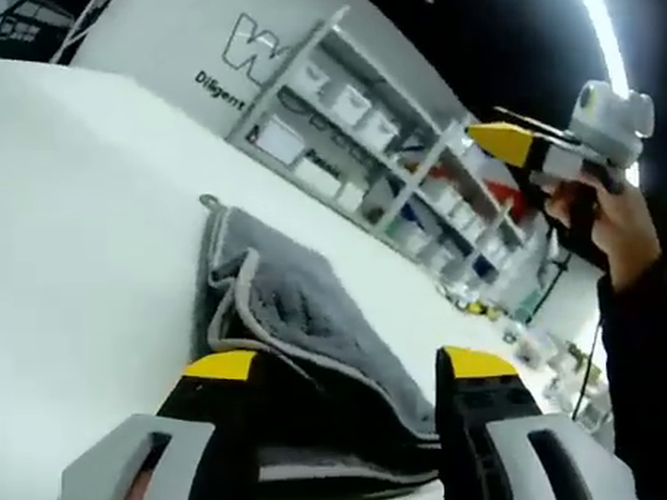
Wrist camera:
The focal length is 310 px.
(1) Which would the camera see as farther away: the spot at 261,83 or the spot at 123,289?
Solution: spot at 261,83
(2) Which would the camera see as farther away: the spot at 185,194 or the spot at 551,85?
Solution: spot at 551,85
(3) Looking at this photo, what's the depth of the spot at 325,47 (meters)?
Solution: 2.33
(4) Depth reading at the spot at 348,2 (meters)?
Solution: 2.30
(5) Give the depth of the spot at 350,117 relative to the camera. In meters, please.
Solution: 2.25
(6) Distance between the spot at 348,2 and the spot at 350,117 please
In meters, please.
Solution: 1.36
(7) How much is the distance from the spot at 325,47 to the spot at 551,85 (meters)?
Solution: 2.17
